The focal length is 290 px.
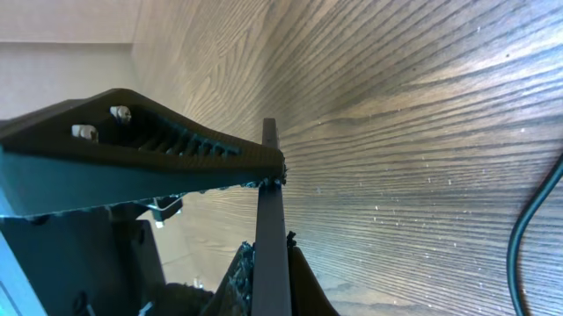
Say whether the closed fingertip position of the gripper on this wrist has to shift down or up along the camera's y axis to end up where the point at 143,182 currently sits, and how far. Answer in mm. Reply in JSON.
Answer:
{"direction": "up", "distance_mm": 27}

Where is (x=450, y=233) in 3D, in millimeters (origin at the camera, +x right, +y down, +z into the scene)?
(113, 50, 186)

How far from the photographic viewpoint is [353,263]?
270 millimetres

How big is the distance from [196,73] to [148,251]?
1.189 ft

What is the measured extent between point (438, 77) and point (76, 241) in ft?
0.655

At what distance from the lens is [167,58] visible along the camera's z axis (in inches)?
22.02

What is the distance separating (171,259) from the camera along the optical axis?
79.5 centimetres

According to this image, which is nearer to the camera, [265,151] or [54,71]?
[265,151]

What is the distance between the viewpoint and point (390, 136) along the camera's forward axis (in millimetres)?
204

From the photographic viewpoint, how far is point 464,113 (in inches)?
6.37

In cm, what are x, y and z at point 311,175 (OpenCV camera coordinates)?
(3.3, 1.9, 28.6)

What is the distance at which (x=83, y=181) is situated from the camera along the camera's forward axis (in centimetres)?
7.6

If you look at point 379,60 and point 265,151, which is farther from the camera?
point 379,60

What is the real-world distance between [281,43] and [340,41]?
0.074 m

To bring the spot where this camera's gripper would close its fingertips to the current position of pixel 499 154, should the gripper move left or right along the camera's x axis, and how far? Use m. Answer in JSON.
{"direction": "right", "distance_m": 0.120}

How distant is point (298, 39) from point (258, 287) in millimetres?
234

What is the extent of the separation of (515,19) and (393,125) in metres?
0.085

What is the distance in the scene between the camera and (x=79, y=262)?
109mm

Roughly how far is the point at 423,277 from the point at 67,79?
90.7 cm

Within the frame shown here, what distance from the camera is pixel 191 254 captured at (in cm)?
81.9

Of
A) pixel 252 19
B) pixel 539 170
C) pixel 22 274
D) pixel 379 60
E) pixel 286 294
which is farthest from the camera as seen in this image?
pixel 252 19

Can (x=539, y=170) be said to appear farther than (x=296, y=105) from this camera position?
No

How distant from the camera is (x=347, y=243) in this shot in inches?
10.57

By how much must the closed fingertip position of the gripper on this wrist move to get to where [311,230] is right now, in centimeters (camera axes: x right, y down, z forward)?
(3.6, 4.5, 21.5)

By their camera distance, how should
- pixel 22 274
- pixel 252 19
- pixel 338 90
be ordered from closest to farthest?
pixel 22 274 → pixel 338 90 → pixel 252 19

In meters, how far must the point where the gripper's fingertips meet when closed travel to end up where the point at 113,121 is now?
0.077

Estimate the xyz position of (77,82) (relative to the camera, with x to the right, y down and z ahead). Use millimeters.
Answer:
(-543, -201, 763)
